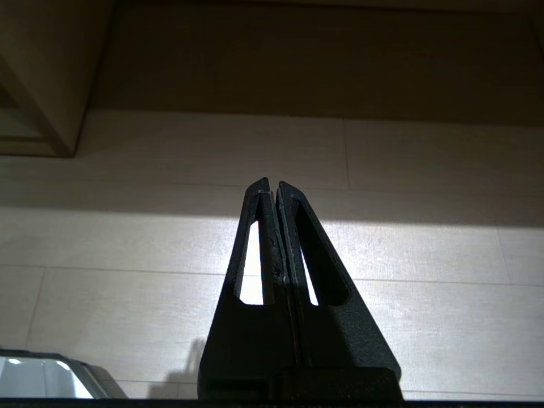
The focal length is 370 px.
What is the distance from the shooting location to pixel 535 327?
0.724 m

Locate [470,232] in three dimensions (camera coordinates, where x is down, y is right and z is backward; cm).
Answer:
(5.8, 41.2, -79.3)

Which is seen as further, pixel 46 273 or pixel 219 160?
pixel 219 160

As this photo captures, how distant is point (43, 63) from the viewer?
0.637 metres

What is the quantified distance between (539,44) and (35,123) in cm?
124.3

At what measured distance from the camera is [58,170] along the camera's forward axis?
30.35 inches

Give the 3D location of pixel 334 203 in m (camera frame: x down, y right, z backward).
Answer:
(-0.002, 0.132, -0.795)

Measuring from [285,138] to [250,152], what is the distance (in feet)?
0.288

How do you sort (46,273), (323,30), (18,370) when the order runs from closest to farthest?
(18,370) → (46,273) → (323,30)

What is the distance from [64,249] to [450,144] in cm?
87.5

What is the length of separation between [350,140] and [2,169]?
77.7 centimetres

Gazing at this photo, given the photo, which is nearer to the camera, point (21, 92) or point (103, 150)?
point (21, 92)

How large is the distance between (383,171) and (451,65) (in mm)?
388

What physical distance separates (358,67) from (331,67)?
0.070m

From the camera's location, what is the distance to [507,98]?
948 millimetres

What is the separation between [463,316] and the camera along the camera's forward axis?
0.721 metres

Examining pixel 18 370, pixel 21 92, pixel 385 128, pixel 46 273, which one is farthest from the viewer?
pixel 385 128

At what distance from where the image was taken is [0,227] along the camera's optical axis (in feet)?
2.329

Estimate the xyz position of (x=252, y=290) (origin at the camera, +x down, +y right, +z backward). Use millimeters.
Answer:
(160, -37, -685)

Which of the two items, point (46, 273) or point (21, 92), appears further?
point (46, 273)

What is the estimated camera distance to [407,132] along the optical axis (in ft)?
2.897

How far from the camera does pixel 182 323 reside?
0.671m

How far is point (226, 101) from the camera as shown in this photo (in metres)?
0.879
